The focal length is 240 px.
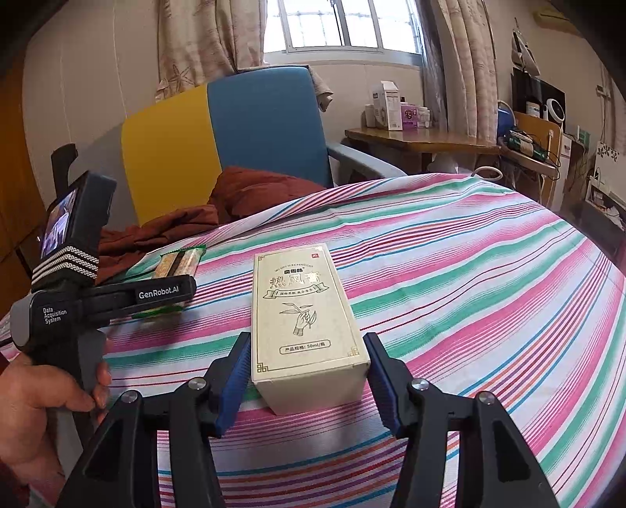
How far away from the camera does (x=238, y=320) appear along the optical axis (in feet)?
0.617

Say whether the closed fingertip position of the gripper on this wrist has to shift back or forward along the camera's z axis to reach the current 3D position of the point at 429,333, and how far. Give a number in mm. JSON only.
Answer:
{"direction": "forward", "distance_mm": 19}

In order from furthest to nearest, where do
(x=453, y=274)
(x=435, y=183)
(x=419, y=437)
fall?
(x=435, y=183) > (x=453, y=274) > (x=419, y=437)

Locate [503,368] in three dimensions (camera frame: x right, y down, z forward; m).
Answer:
(0.131, 0.064, 0.110)

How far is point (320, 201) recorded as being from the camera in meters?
0.306

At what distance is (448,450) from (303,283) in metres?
0.128

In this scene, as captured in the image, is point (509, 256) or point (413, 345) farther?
point (509, 256)

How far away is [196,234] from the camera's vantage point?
29.7 centimetres

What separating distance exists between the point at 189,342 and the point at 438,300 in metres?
0.203

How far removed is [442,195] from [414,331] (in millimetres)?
263

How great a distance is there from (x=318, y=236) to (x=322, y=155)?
631mm

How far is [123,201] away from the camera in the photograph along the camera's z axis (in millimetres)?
694

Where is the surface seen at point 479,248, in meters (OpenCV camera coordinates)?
(0.186, -0.026, 0.210)

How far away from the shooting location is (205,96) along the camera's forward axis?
0.622m

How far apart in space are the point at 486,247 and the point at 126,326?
1.299 feet

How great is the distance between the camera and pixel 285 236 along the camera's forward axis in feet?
0.909

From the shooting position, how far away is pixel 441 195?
1.039ft

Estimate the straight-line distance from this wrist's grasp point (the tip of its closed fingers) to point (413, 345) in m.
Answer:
0.073

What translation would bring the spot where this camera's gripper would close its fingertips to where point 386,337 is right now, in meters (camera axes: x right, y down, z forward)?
(0.053, 0.008, 0.025)

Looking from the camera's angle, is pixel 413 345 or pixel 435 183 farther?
pixel 435 183

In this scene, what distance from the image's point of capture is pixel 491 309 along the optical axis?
5.88 inches

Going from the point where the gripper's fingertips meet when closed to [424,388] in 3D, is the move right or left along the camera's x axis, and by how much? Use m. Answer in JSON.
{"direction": "right", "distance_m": 0.040}

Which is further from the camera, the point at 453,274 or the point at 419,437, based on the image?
the point at 453,274

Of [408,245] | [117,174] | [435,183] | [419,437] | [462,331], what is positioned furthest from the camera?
[117,174]

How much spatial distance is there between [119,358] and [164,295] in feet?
0.328

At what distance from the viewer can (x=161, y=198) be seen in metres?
0.723

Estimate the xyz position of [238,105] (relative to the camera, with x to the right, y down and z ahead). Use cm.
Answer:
(-23.7, -57.5, 65.4)
